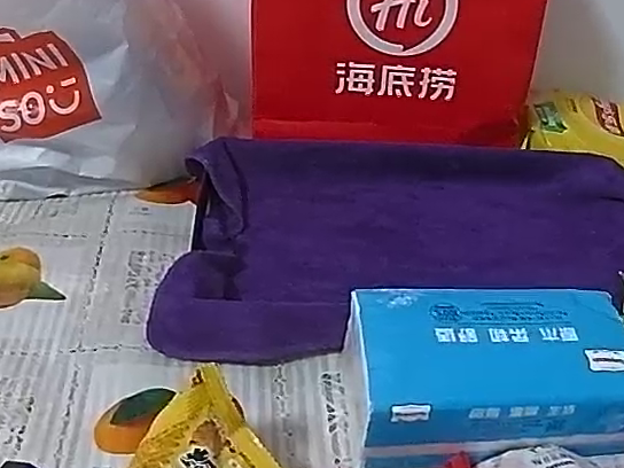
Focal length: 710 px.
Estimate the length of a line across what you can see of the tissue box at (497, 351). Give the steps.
Physical size ≈ 8.6 cm
Edges: (492, 290), (505, 448)
Size in the image = √((505 − 492)² + (448 − 290)²) = 159 px
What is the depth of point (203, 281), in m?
0.415
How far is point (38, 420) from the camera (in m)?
0.358
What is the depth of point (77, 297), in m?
0.441
